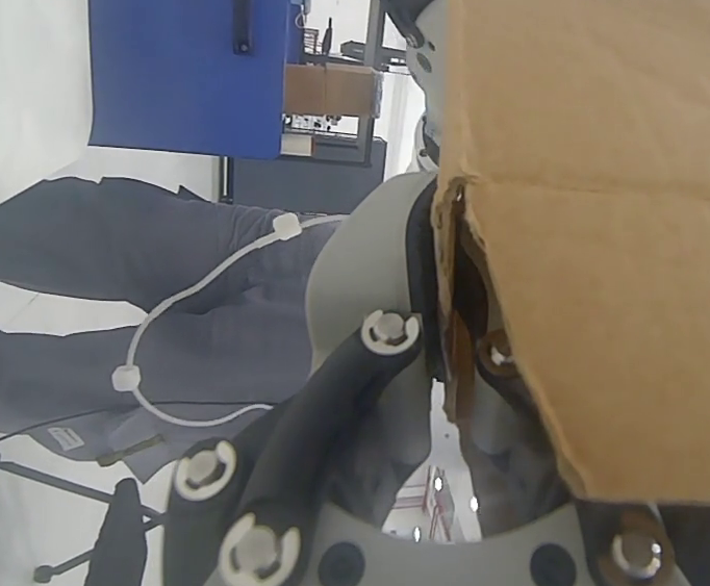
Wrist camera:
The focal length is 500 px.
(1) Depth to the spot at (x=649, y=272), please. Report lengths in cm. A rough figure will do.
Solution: roughly 7 cm
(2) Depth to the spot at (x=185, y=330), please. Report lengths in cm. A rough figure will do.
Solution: roughly 83 cm
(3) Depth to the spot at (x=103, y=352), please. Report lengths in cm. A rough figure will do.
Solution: roughly 83 cm
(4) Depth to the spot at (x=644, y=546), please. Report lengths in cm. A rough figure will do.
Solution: roughly 6 cm
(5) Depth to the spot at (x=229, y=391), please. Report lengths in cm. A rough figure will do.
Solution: roughly 79 cm
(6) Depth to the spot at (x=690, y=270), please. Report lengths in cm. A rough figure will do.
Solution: roughly 7 cm
